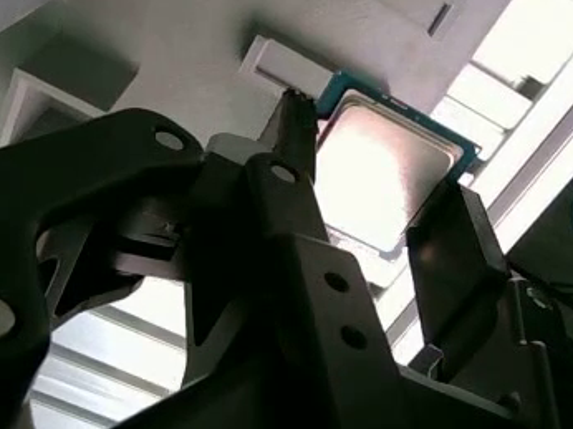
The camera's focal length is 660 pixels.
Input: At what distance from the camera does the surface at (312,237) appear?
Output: 4.0 inches
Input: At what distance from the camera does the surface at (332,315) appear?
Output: 3.3 inches
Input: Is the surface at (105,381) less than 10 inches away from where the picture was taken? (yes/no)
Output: No
